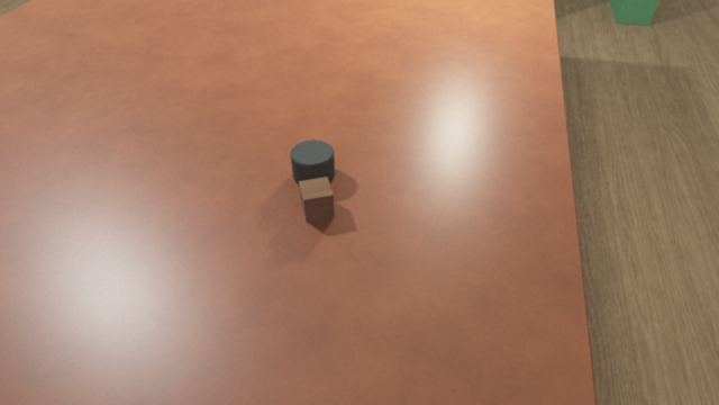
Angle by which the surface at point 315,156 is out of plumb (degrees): 90°
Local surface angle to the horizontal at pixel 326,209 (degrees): 90°
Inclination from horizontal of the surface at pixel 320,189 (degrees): 0°
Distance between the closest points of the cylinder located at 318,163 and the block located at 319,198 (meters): 0.019 m
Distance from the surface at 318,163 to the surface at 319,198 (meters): 0.051 m
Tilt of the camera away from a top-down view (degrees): 48°
